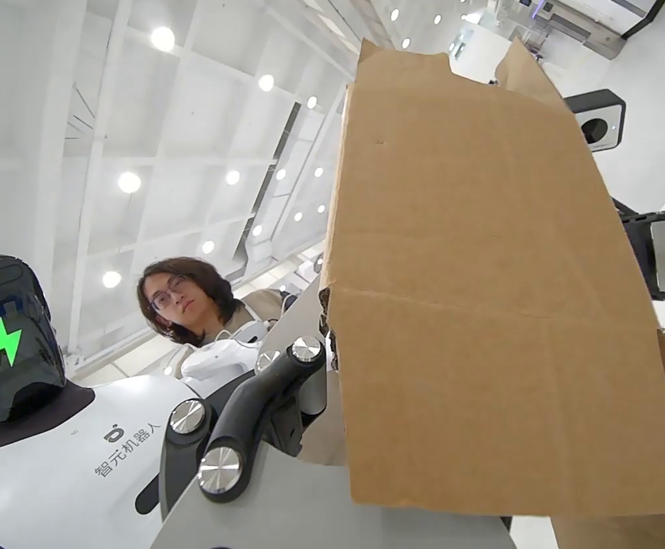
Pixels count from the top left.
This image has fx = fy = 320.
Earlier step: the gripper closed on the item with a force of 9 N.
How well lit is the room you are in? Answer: The room is brightly lit by many round ceiling lights.
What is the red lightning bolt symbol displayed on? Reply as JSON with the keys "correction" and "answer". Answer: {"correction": "The lightning bolt symbol is green, not red.", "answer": "a dark, glossy rounded part at the left edge"}
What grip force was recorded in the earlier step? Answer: 9 N
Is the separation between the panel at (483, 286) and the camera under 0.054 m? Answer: no
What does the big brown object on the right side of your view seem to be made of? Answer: It seems to be made of cardboard.
